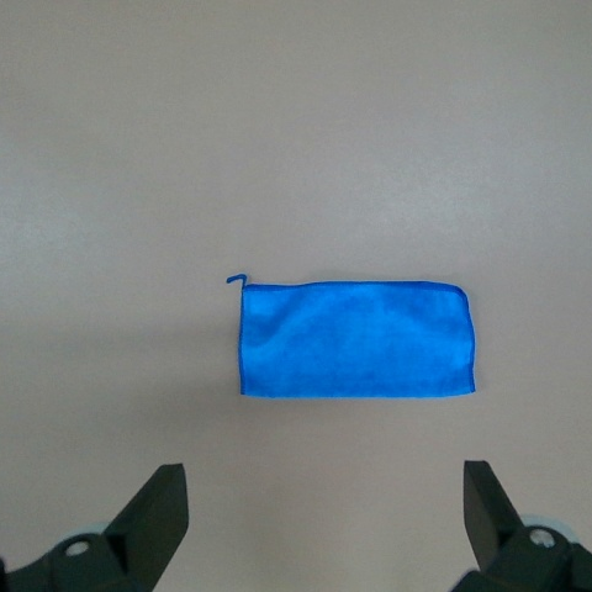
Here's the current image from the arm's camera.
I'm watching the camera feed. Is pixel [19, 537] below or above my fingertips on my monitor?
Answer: Below.
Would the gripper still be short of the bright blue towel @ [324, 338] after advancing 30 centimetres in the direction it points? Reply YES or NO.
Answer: YES.
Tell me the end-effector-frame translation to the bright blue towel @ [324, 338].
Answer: Left by 2.6 centimetres, down by 4.4 centimetres and forward by 44.5 centimetres.
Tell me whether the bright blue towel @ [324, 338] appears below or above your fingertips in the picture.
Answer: Above.
